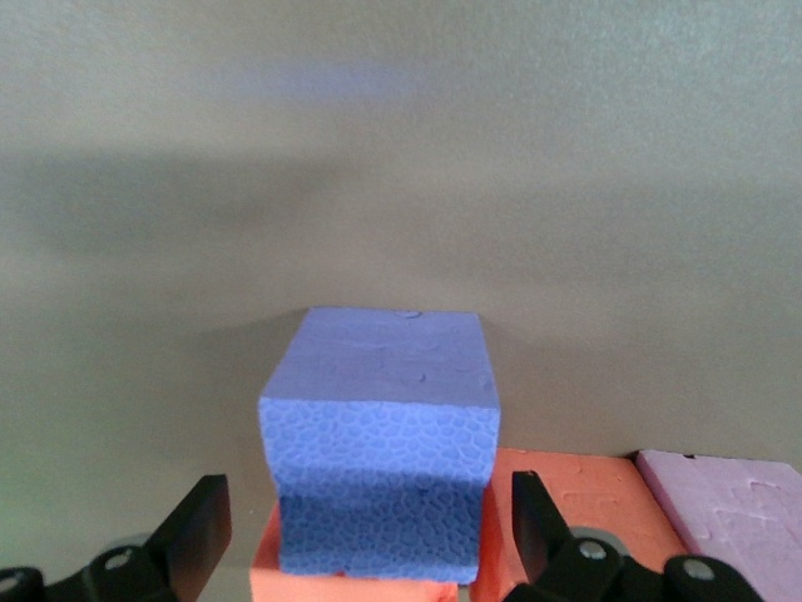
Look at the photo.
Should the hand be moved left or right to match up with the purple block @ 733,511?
That's right.

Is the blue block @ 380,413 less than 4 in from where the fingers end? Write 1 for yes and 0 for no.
1

